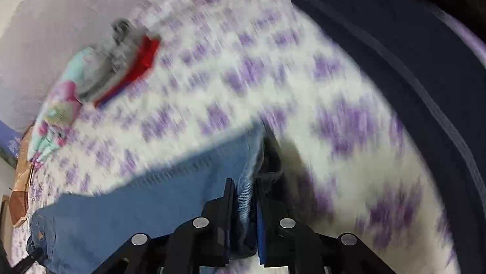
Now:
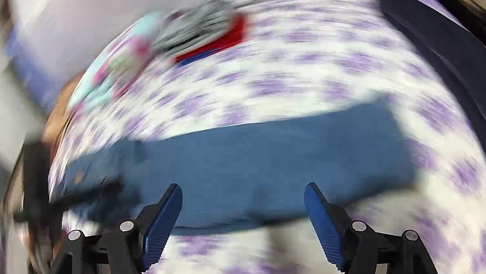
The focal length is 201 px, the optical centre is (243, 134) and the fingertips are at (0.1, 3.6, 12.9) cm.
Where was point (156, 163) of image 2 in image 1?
[86, 215]
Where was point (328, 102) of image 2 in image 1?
[205, 138]
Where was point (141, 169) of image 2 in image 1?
[78, 222]
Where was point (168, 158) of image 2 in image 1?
[92, 211]
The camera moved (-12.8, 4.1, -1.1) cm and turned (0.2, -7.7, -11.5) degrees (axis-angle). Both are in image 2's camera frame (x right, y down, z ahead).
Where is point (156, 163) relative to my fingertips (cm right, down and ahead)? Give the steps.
Same point in image 1: (86, 215)
Lens distortion: too large to triangulate
Estimated depth ≈ 28.3 cm
Right of the camera ≈ -13.2 cm
Down from the camera ≈ 4.4 cm
Offset = (right, down, depth) - fingertips = (-13.2, 4.4, 28.3) - (0.1, 3.6, 12.9) = (-13.3, 0.8, 15.4) cm
Is that point where the fingertips would close? no
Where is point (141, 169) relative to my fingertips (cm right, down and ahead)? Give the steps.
Same point in image 1: (78, 222)
Lens distortion: too large to triangulate
Estimated depth ≈ 28.5 cm
Right of the camera ≈ -16.2 cm
Down from the camera ≈ 5.6 cm
Offset = (right, down, depth) - fingertips = (-16.2, 5.6, 28.5) - (0.1, 3.6, 12.9) = (-16.3, 2.0, 15.6) cm
Is that point where the fingertips would close? no
